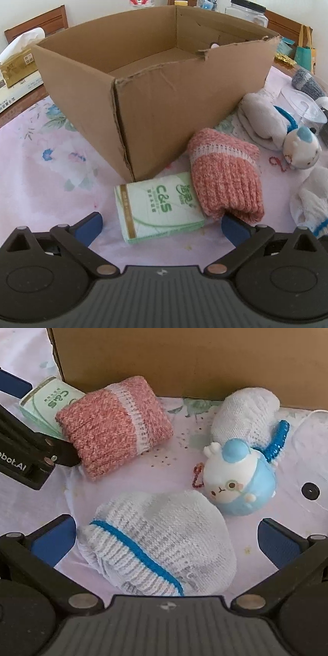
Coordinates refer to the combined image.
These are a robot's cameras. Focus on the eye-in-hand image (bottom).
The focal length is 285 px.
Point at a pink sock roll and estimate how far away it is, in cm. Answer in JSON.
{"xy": [116, 428], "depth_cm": 19.2}
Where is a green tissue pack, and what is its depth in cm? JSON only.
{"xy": [46, 400], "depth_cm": 23.2}
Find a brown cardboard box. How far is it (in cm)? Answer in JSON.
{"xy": [208, 337], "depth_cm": 20.2}
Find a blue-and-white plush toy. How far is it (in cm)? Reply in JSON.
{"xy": [238, 478], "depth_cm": 16.6}
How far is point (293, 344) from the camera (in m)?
0.199
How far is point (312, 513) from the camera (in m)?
0.199
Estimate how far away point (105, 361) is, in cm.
22.9
